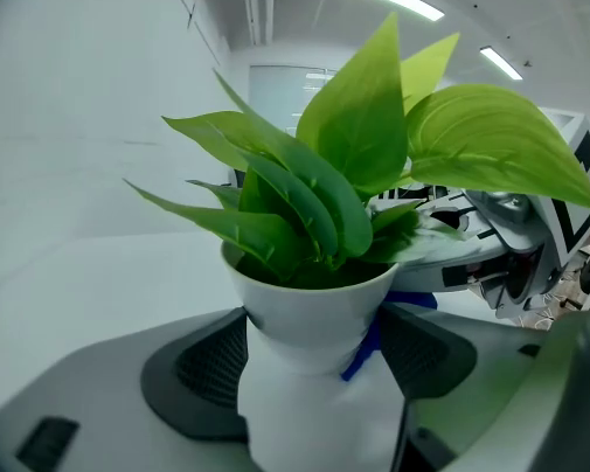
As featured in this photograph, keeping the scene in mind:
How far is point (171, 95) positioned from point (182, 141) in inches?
12.49

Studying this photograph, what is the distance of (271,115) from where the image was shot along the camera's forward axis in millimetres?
2033

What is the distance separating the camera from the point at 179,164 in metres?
1.011

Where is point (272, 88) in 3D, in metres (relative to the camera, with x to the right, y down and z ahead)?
(-0.328, -1.930, 1.890)

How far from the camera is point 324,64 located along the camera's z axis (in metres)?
1.794

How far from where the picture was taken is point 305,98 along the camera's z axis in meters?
1.980

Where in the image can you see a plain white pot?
(309, 326)

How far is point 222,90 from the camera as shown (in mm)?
1585

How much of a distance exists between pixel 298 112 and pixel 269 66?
0.777 meters

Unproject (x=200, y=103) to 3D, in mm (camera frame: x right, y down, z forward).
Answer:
(-812, -1086, 1170)

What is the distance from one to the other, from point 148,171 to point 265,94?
197.0 centimetres

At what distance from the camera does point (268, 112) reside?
201.4 centimetres

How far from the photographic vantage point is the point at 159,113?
0.722 meters

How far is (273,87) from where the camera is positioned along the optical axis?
6.183ft
